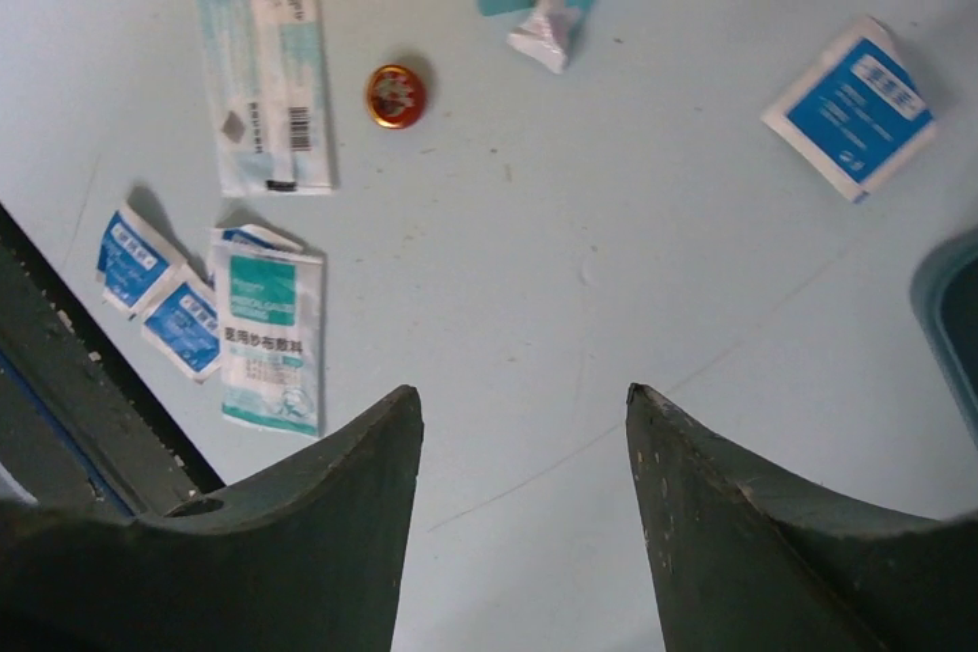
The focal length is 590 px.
Looking at the image, the white pouch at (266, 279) is positioned relative to the blue packet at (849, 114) in this vertical direction: down.
Which way the blue packet moves to reach the white pouch, left or right in the image: left.
